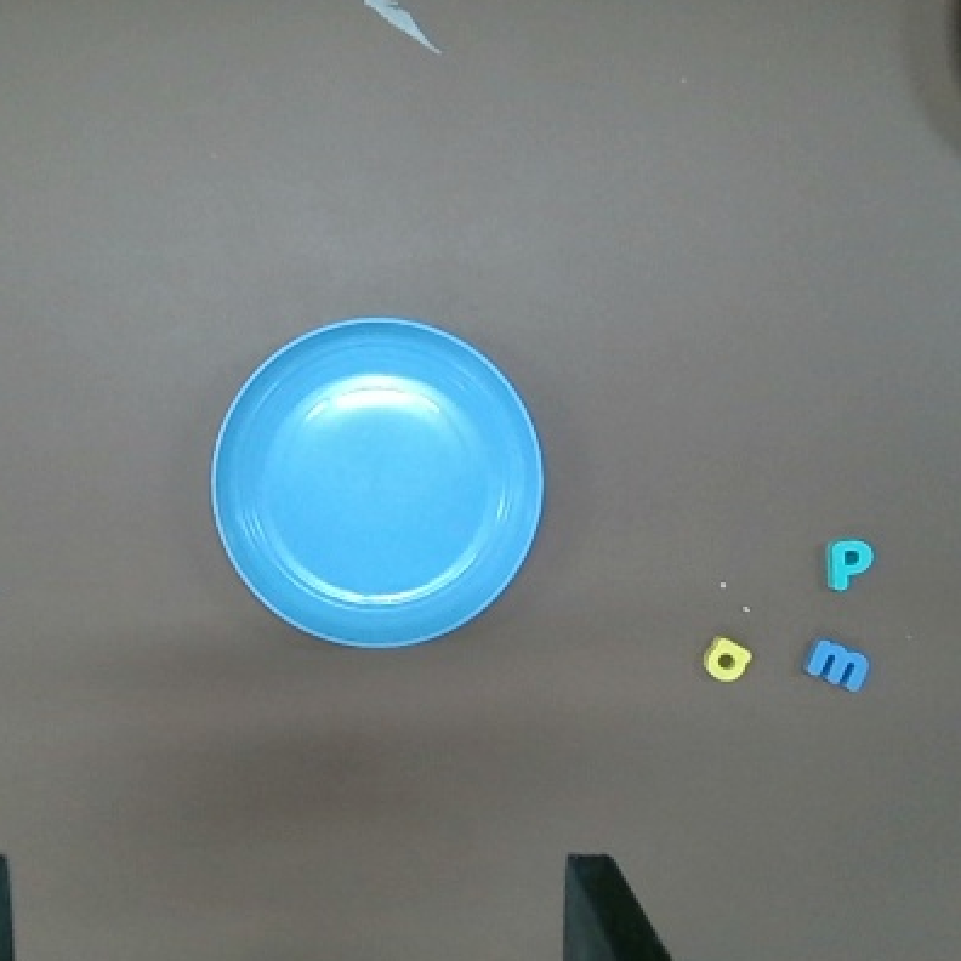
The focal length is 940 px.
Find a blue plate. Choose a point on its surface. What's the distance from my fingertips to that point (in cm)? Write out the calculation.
Where the fingertips would meet: pixel (290, 875), depth ≈ 16.4 cm
Blue plate: pixel (377, 459), depth ≈ 57.8 cm
Forward = object depth - fingertip depth = 57.8 - 16.4 = 41.4 cm
Right of the fingertips ≈ 2.7 cm
Down from the fingertips ≈ -9.9 cm
Total distance = √(forward² + right² + down²) = √(41.4² + 2.7² + (-9.9)²) = 42.7 cm
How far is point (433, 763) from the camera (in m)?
0.606
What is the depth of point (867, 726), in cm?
60.1
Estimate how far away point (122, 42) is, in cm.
55.9
